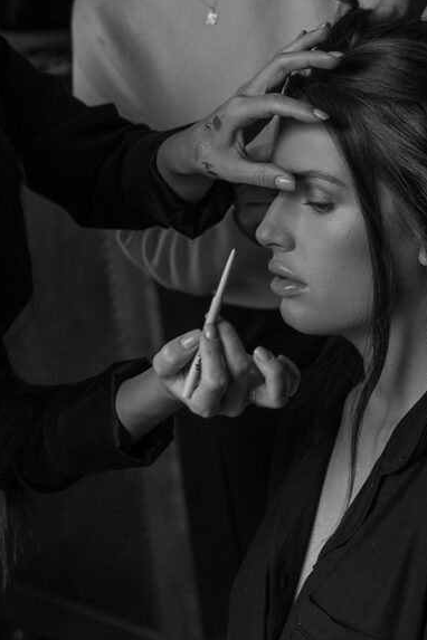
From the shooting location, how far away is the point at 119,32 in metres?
1.60

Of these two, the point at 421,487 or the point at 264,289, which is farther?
the point at 264,289

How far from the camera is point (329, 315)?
3.90ft

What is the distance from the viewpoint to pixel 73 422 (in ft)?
4.44

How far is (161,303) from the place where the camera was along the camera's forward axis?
1975 mm

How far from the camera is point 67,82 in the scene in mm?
2044

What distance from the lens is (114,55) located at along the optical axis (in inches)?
63.1

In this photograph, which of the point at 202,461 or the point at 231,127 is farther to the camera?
the point at 202,461

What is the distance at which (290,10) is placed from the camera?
4.91 ft

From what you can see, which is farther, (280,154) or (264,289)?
(264,289)

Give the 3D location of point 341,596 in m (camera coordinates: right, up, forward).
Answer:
(0.12, -0.25, 1.15)

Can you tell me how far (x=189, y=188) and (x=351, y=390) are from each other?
271 mm

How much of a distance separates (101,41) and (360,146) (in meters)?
0.57

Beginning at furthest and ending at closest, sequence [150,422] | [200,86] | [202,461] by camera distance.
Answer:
[202,461] > [200,86] > [150,422]

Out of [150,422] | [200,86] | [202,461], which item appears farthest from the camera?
[202,461]

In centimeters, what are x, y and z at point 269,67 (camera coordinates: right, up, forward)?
(5, 23, 119)

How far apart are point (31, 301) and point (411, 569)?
692mm

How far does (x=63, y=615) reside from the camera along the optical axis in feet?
7.62

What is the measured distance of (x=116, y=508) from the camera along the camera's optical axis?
6.99 feet

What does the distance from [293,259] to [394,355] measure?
13 centimetres

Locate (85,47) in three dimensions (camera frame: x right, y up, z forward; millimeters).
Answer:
(-159, 339, 1632)

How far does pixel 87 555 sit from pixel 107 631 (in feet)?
0.46

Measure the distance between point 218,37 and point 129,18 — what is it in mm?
127
